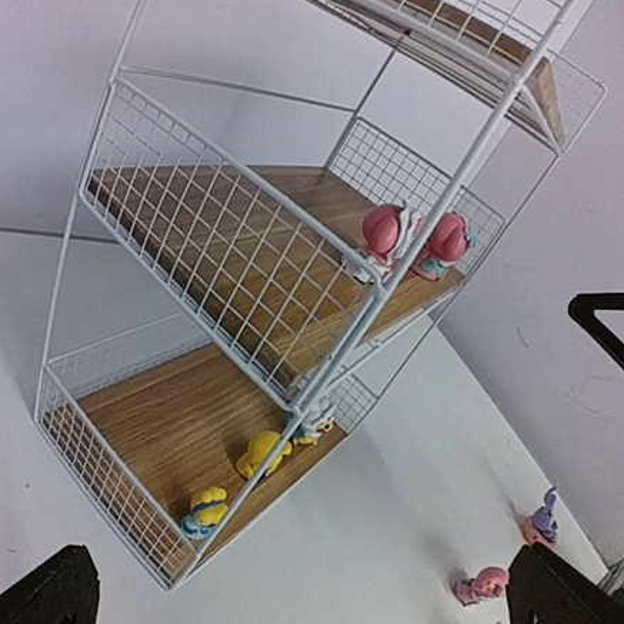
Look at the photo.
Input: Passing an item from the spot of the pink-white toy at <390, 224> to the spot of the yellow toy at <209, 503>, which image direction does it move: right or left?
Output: left
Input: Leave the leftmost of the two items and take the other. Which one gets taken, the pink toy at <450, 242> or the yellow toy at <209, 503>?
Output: the pink toy
